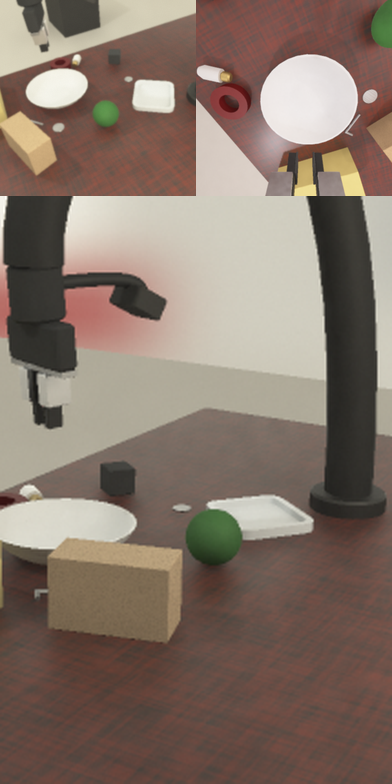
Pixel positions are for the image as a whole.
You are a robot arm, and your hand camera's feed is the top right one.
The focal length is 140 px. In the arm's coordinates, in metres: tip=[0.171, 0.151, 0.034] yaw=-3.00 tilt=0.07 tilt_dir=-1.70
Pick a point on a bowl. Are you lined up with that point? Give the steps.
Bowl: at (309, 99)
Spot straight below the gripper: (303, 104)
Gap right in the image ≈ 0.010 m
Gap up in the image ≈ 0.009 m
Image right, in the arm's axes = (cos(yaw), sin(yaw)) = (cos(-3.00), sin(-3.00)) = (-0.990, -0.141)
Image up, in the arm's axes = (-sin(yaw), cos(yaw)) = (0.141, -0.990)
Move = gap right × image right + gap up × image up = 0.010 × (-0.990, -0.141) + 0.009 × (0.141, -0.990) = (-0.009, -0.010) m
Goal = tip + move = (0.171, 0.151) + (-0.009, -0.010) = (0.162, 0.141) m
Distance to move = √((-0.009)² + (-0.010)²) = 0.013 m
Lined up (within 0.02 m)? 0.013 < 0.02, so yes
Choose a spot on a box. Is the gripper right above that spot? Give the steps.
Box: at (330, 164)
Spot straight below the gripper: (303, 104)
Gap right in the image ≈ 0.053 m
Gap up in the image ≈ -0.119 m
Image right, in the arm's axes = (cos(yaw), sin(yaw)) = (cos(-3.00), sin(-3.00)) = (-0.990, -0.141)
Image up, in the arm's axes = (-sin(yaw), cos(yaw)) = (0.141, -0.990)
Move = gap right × image right + gap up × image up = 0.053 × (-0.990, -0.141) + (-0.119) × (0.141, -0.990) = (-0.069, 0.110) m
Goal = tip + move = (0.171, 0.151) + (-0.069, 0.110) = (0.102, 0.261) m
Distance to move = √((-0.069)² + 0.110²) = 0.130 m
Lined up (within 0.02 m)? 0.130 ≥ 0.02, so no
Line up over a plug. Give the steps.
Plug: at (214, 74)
Spot straight below the gripper: (303, 104)
Gap right in the image ≈ -0.132 m
Gap up in the image ≈ 0.057 m
Image right, in the arm's axes = (cos(yaw), sin(yaw)) = (cos(-3.00), sin(-3.00)) = (-0.990, -0.141)
Image up, in the arm's axes = (-sin(yaw), cos(yaw)) = (0.141, -0.990)
Move = gap right × image right + gap up × image up = -0.132 × (-0.990, -0.141) + 0.057 × (0.141, -0.990) = (0.139, -0.038) m
Goal = tip + move = (0.171, 0.151) + (0.139, -0.038) = (0.310, 0.113) m
Distance to move = √(0.139² + (-0.038)²) = 0.144 m
Lined up to begin with (within 0.02 m)? 0.144 ≥ 0.02, so no
